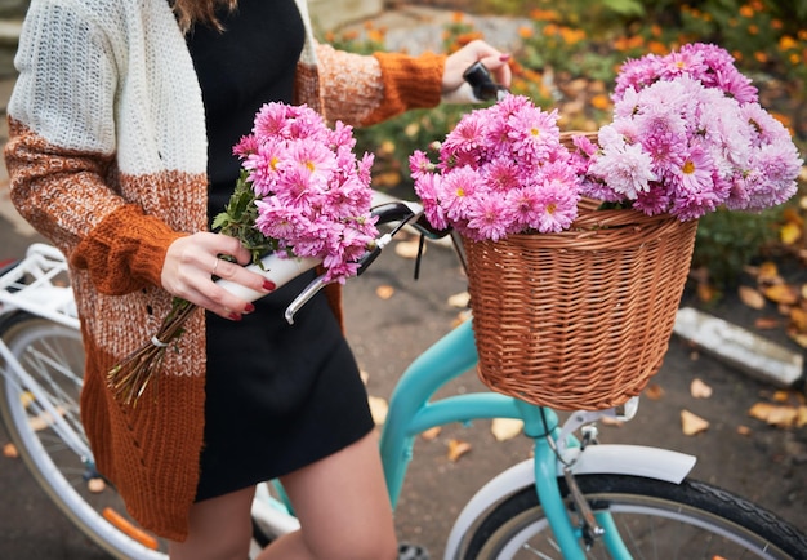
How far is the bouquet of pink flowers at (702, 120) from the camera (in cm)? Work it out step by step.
Endpoints: (574, 143), (794, 143)
Physical span: about 33.1 cm
Span in the image = 794 - 574 = 220 px
Focal length: about 830 px
Depth = focal length * physical span / span in the image = 830 * 33.1 / 220 = 124.9 cm
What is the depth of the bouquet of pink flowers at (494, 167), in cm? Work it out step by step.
Endpoints: (409, 167), (576, 167)
Physical span: about 26.3 cm
Span in the image = 576 - 409 = 167 px
Depth = focal length * physical span / span in the image = 830 * 26.3 / 167 = 130.7 cm
